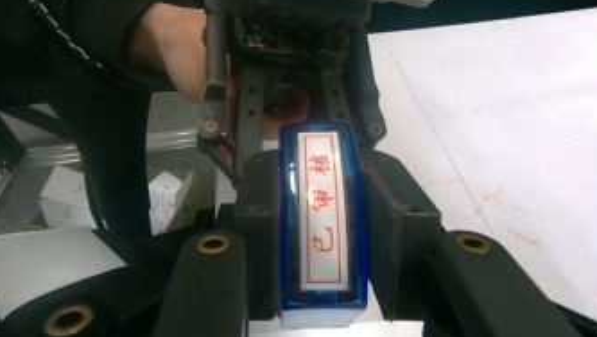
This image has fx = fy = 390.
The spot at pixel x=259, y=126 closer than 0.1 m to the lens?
no

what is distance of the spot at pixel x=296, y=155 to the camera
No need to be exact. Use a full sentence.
The range from the camera to the spot at pixel x=296, y=155 is 0.09 m.

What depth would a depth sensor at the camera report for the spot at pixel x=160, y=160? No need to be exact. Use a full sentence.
In camera coordinates, the spot at pixel x=160, y=160 has a depth of 1.39 m.

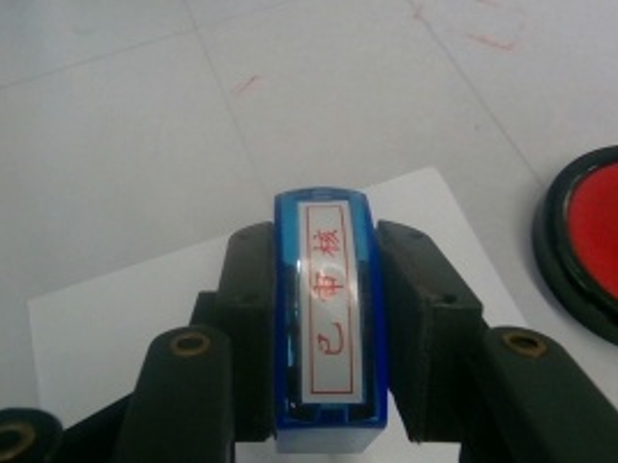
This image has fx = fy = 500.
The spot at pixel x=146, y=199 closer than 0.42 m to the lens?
yes

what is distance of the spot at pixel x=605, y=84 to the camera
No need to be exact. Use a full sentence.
The range from the camera to the spot at pixel x=605, y=84 is 0.20 m.

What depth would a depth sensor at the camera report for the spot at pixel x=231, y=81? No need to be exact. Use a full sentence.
In camera coordinates, the spot at pixel x=231, y=81 has a depth of 0.20 m.

